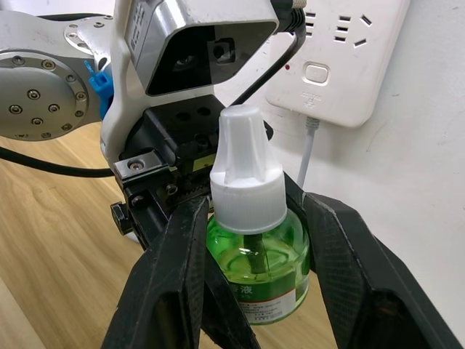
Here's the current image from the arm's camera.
Relative to the green bottle near (257, 239), how far left/right, up/down and forward/back is the white cap near (245, 176), using the camera's directions?
Answer: 0.4 cm to the left, then 2.1 cm up, then 0.4 cm back
Can you confirm whether the white cap near (245, 176) is narrower than 4 cm? (yes/no)
Answer: Yes
